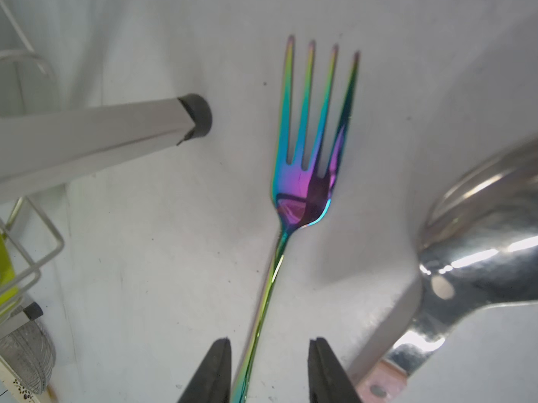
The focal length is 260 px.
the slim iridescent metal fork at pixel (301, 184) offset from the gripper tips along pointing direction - 1.2 inches
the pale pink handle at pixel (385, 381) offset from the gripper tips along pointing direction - 0.3 inches
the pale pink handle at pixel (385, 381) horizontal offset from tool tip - Right: 2.0 inches
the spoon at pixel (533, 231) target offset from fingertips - Right: 2.9 inches, up: 2.0 inches, back: 0.0 inches
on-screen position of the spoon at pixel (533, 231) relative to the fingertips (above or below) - Above
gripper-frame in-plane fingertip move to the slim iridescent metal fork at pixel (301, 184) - Right: 0.4 inches, up: 2.0 inches
